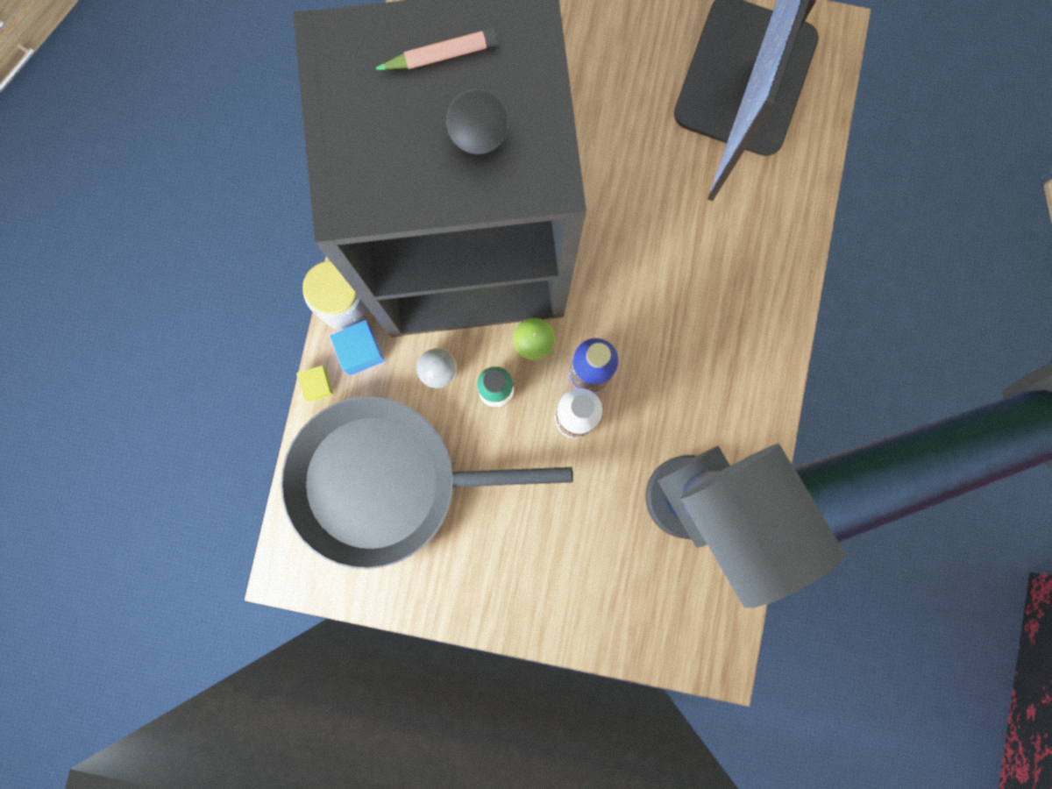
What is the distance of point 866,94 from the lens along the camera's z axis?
7.185 ft

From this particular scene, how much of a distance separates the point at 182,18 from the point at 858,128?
1.591m

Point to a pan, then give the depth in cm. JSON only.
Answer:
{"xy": [377, 482], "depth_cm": 135.3}

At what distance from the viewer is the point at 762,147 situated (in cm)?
140.5

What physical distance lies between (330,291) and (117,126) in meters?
1.223

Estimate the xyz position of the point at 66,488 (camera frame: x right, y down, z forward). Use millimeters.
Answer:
(-1013, 208, 2083)

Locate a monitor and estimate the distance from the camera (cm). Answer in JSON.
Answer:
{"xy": [732, 70], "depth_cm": 141.9}

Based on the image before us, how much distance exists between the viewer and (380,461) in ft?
4.451

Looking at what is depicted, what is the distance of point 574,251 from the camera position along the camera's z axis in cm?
101.9

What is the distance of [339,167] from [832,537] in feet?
1.789

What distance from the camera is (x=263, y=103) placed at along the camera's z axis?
7.167 ft

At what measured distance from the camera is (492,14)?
0.903 meters

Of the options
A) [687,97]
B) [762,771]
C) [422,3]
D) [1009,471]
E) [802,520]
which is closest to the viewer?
[802,520]

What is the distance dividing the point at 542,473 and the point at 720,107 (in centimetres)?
61.2

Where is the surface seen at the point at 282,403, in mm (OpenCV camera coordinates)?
(-542, 21, 2105)

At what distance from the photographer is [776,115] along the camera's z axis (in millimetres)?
1411

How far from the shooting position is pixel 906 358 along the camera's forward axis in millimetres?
2120

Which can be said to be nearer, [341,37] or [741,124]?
[341,37]
